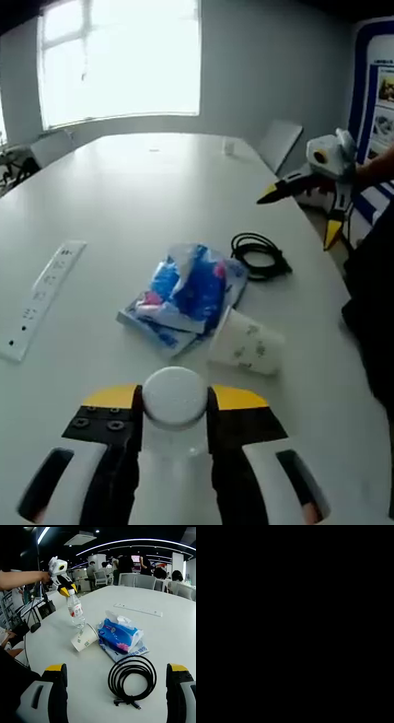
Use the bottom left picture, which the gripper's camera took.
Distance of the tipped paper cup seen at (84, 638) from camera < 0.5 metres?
Yes
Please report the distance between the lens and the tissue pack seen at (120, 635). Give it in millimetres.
That's 252 millimetres.
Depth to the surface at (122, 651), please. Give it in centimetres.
24.6 centimetres, roughly.
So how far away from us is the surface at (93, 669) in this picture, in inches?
That's 9.0 inches.
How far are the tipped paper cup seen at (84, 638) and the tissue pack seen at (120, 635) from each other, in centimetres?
Close to 11.5 centimetres.
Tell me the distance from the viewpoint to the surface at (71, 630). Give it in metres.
Maybe 0.410 metres.
